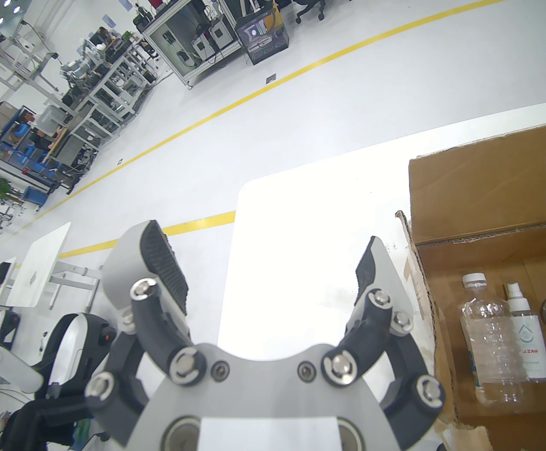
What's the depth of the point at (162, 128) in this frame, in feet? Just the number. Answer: 9.7
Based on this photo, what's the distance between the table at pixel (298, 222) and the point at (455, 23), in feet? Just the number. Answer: 7.1
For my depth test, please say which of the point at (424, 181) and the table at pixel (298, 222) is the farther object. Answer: table at pixel (298, 222)
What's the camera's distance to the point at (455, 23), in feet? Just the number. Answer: 4.3
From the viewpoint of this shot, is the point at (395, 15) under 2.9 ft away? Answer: no
